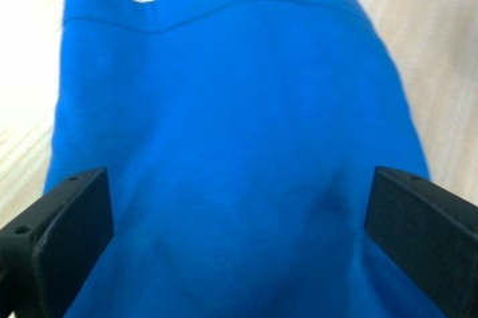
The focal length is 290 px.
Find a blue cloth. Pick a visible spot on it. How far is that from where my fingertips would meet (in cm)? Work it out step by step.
Where the fingertips would meet: pixel (233, 179), depth ~ 11.4 cm
Blue cloth: pixel (233, 104), depth ~ 11.5 cm
Forward = object depth - fingertip depth = 11.5 - 11.4 = 0.1 cm
Right of the fingertips ~ 0.0 cm
Down from the fingertips ~ -2.9 cm
Straight-line distance = sqrt(forward**2 + right**2 + down**2) = sqrt(0.1**2 + 0.0**2 + (-2.9)**2) = 2.9 cm
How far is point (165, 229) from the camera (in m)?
0.096
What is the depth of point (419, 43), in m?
0.156
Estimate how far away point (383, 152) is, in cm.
11.2
